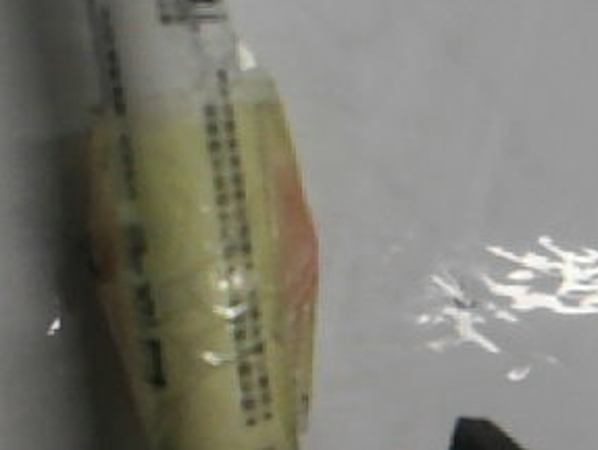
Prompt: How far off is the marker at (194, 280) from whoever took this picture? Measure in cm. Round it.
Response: I'd say 10 cm.

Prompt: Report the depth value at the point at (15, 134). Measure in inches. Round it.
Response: Its depth is about 5 in.

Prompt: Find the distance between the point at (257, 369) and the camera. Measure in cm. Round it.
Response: Around 11 cm.

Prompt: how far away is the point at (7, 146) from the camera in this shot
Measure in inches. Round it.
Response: The camera is 5 in from the point at (7, 146).

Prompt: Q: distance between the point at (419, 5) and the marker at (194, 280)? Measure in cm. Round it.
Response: 6 cm

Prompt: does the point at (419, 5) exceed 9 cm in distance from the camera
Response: Yes

